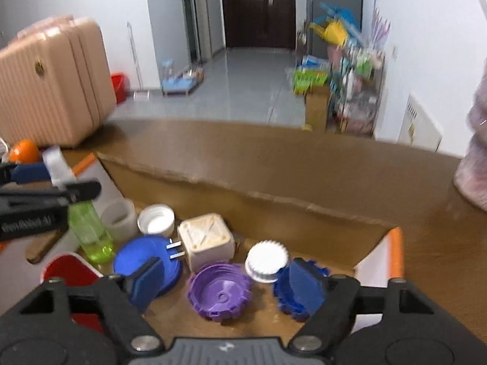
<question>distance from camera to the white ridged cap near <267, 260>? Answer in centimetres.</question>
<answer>24.0 centimetres</answer>
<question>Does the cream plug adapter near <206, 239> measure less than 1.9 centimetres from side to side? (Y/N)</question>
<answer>N</answer>
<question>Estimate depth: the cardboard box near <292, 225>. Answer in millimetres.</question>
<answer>238 millimetres</answer>
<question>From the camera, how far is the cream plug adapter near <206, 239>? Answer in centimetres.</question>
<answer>24.0 centimetres</answer>
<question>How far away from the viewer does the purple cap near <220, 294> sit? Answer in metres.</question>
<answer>0.214 metres</answer>
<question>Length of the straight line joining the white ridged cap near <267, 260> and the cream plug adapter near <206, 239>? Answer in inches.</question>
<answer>2.3 inches</answer>
